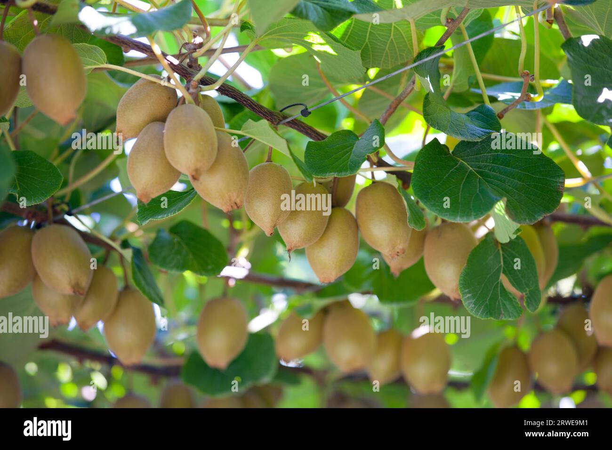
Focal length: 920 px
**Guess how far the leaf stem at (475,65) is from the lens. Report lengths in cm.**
~78.7 cm

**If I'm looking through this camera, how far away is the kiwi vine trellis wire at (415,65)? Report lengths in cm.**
~71.8 cm

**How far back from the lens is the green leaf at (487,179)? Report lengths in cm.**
~70.8 cm

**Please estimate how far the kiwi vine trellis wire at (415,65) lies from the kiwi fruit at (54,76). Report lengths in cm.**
~27.3 cm

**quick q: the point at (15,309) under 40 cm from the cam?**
no

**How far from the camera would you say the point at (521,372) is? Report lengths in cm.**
~109.8 cm

